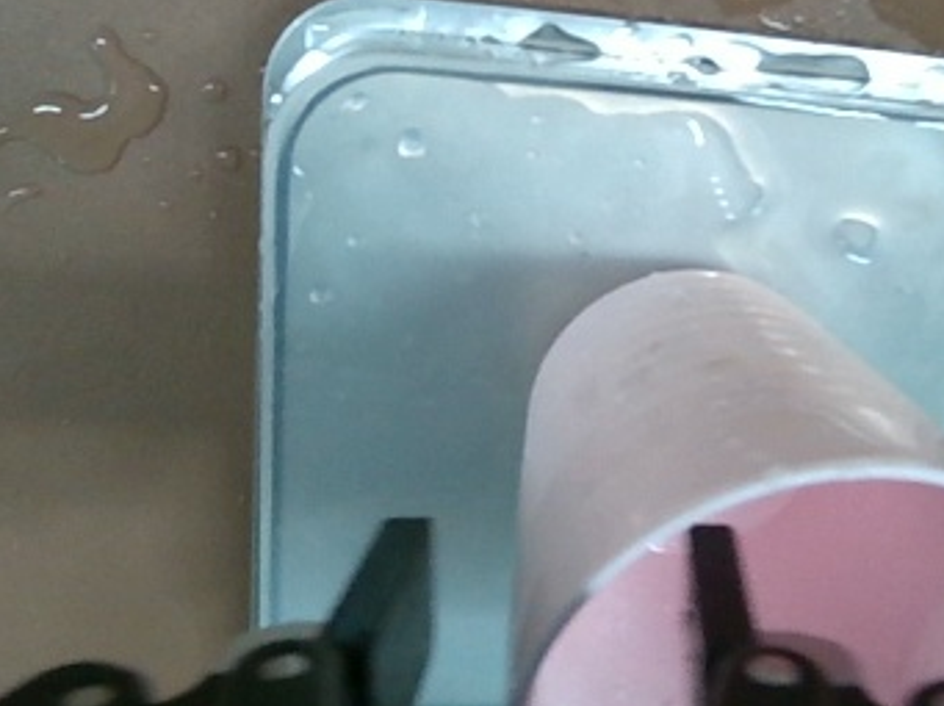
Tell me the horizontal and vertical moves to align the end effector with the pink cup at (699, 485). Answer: Needs 19 millimeters right and 36 millimeters up to point at the pink cup at (699, 485).
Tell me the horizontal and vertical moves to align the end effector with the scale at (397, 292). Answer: Needs 30 millimeters left and 47 millimeters up to point at the scale at (397, 292).
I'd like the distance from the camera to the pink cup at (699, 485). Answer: 120 millimeters from the camera.
